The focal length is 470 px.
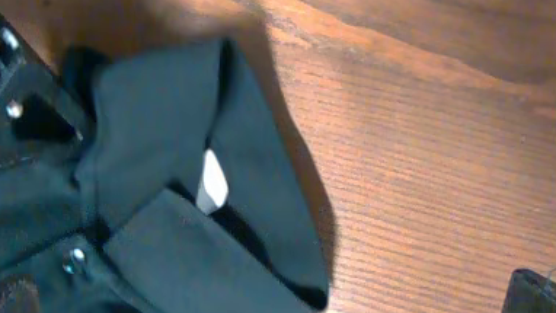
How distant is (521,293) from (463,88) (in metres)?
0.211

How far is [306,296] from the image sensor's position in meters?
0.279

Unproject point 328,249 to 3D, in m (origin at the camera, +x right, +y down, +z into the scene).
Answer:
(0.030, 0.056, 0.286)

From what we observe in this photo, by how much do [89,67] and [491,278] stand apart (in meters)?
0.269

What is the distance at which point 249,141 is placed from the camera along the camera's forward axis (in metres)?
0.274

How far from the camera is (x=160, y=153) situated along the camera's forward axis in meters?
0.266

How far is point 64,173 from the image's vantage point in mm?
261

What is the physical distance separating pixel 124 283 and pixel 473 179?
8.39 inches

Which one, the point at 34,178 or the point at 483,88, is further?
the point at 483,88

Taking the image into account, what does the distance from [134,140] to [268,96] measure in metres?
0.081

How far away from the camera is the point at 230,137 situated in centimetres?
27.5

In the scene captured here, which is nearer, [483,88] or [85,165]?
[85,165]

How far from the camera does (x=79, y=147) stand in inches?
9.68

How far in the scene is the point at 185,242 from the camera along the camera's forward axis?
26.9 cm

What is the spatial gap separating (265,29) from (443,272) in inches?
7.08

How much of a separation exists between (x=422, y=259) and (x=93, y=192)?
196 mm

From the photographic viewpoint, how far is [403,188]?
284mm

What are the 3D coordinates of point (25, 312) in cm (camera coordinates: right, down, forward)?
(-4.9, 3.0, 9.1)

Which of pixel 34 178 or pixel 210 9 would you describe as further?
pixel 210 9

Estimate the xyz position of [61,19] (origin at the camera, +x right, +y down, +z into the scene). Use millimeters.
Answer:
(-131, -83, 280)

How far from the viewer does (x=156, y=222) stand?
0.268m
